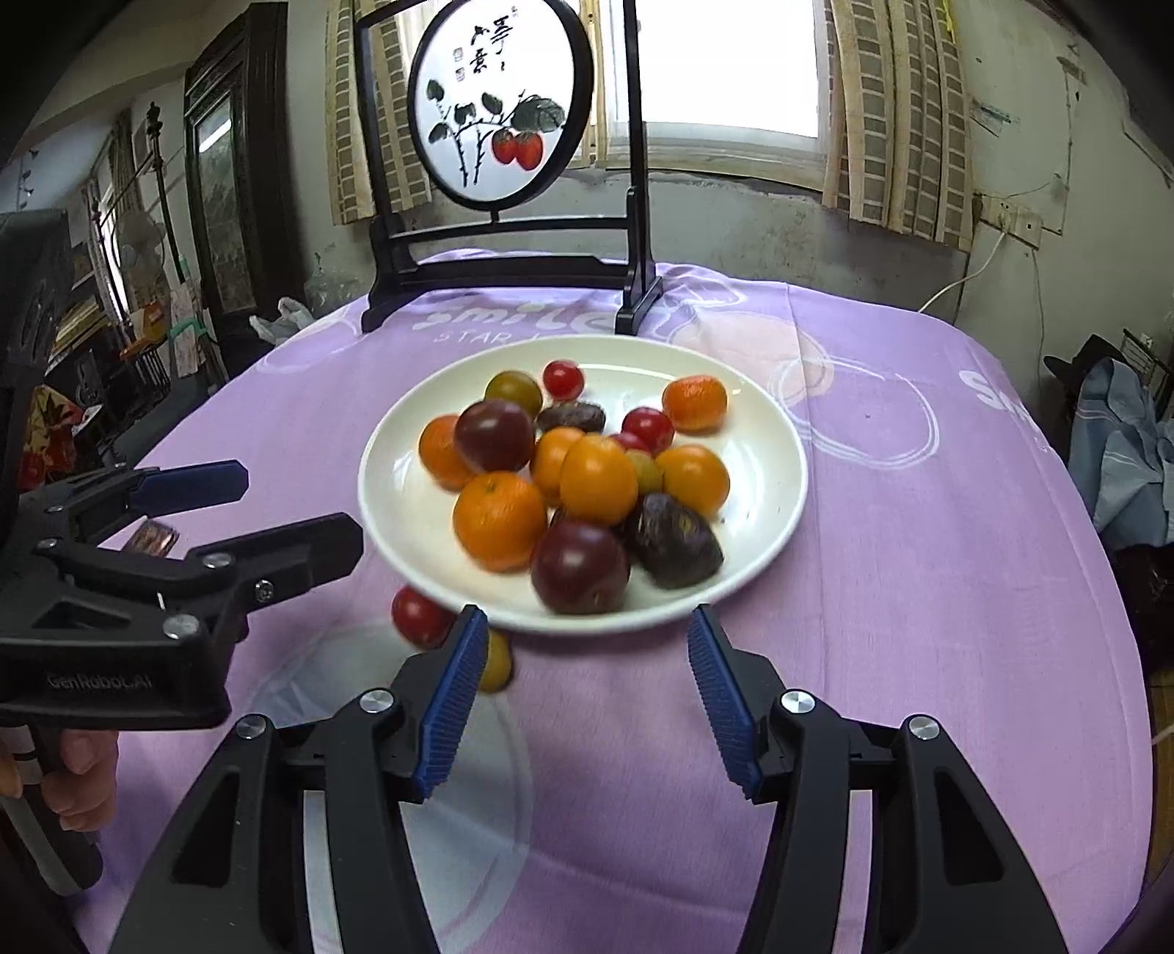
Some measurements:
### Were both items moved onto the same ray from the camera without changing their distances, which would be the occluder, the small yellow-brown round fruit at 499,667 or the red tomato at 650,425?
the small yellow-brown round fruit

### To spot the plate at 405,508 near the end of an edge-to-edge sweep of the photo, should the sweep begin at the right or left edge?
right

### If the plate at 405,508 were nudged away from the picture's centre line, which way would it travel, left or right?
left

